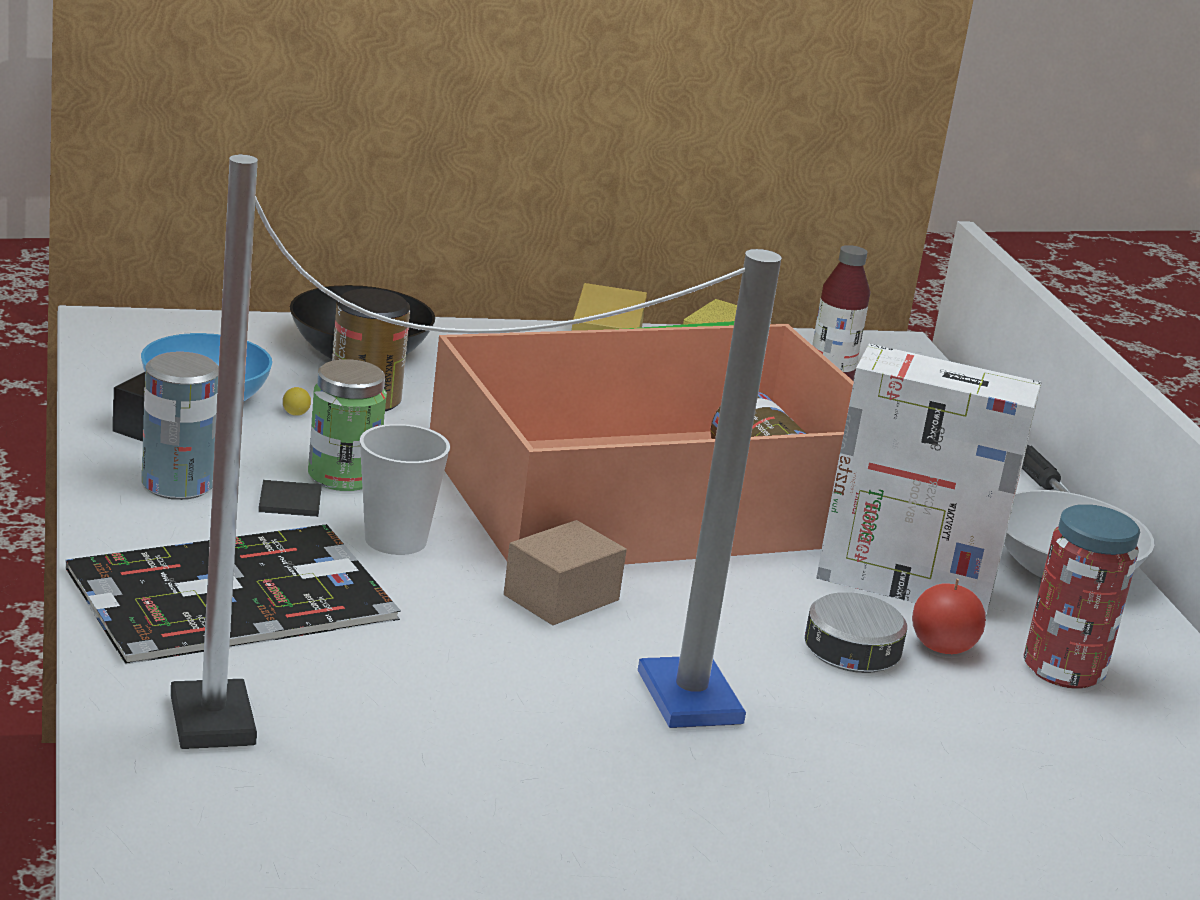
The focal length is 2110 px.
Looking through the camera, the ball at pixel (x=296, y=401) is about 2.10 meters away.
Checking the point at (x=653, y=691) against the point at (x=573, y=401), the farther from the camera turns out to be the point at (x=573, y=401).
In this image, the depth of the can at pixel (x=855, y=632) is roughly 1.78 meters.
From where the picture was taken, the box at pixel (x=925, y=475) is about 1.87 meters away.
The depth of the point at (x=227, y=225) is 1.43 meters.
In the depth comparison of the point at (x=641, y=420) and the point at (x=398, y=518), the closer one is the point at (x=398, y=518).
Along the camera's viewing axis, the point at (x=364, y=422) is 1.95 meters out.
